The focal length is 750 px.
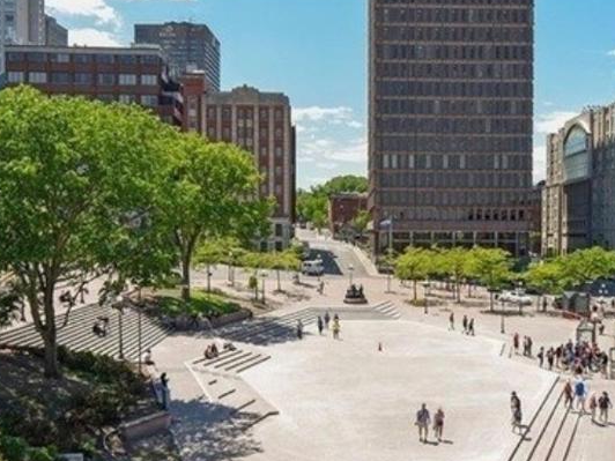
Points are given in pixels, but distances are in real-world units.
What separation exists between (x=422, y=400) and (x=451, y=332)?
23.5m

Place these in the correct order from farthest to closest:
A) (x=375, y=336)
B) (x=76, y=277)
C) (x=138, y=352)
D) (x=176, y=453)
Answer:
(x=375, y=336)
(x=138, y=352)
(x=76, y=277)
(x=176, y=453)

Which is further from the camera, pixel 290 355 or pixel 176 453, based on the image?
pixel 290 355

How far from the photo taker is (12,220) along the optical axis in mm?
27150

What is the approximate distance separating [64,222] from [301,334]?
89.9 ft

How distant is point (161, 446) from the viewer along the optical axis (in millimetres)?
27578

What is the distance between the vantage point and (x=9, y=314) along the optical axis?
100ft

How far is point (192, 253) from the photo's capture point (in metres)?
61.6

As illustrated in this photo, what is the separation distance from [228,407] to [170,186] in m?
10.5

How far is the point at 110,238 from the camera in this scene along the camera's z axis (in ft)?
98.8

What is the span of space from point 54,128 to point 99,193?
3381 mm

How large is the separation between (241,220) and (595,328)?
1121 inches

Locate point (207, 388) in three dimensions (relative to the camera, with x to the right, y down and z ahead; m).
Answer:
(-4.90, 7.66, 36.16)

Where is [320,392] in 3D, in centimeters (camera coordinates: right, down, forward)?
(55, 792, 3730)

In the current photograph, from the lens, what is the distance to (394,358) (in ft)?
153

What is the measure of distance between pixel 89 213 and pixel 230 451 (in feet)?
37.3

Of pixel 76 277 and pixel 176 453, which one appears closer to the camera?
pixel 176 453

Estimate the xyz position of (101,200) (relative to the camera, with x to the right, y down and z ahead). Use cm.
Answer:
(-873, -126, 3080)

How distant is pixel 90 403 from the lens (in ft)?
92.8

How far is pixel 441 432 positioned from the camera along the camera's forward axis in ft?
98.6

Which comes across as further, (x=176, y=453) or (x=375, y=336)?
(x=375, y=336)

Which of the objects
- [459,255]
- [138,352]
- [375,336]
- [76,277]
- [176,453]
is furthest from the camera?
[459,255]

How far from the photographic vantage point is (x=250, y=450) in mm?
28151
